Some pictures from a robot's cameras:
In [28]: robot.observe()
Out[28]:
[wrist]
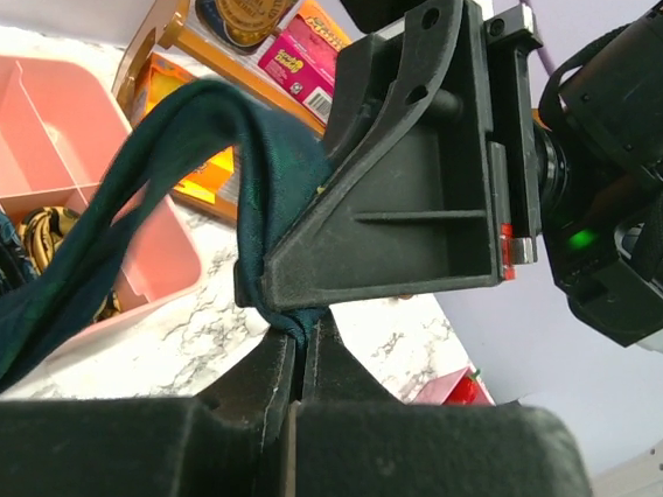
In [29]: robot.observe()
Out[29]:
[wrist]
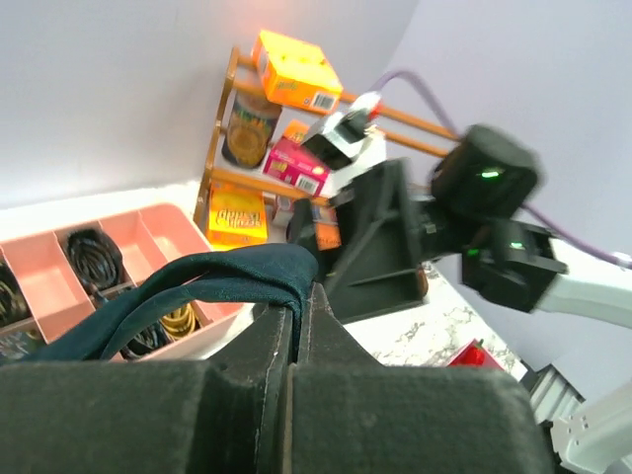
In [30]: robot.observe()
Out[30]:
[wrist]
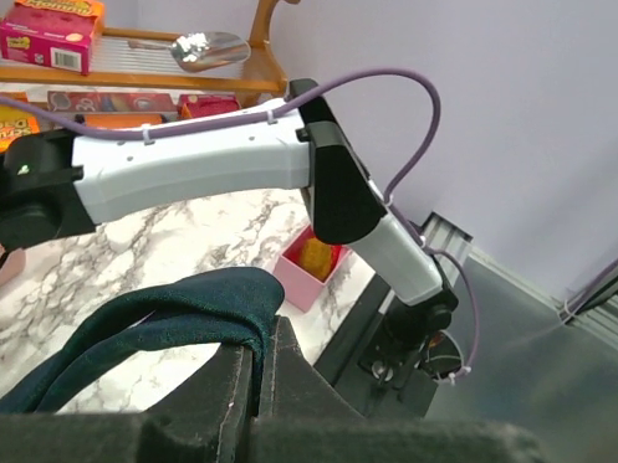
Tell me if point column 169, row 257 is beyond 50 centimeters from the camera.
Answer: yes
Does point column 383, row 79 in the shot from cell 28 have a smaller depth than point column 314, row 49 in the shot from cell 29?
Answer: yes
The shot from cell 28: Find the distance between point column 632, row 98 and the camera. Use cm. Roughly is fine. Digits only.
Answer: 19
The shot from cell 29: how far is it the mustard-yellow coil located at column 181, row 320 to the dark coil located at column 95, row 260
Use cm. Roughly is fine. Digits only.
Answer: 16
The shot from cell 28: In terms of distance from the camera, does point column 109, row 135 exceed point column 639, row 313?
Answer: yes
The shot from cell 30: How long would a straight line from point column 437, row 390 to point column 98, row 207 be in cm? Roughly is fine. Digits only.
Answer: 53
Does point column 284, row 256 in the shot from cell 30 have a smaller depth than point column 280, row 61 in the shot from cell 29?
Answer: no
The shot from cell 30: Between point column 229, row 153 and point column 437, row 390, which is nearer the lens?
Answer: point column 229, row 153
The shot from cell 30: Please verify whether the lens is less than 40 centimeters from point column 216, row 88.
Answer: no
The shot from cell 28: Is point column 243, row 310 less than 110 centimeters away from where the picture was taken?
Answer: yes
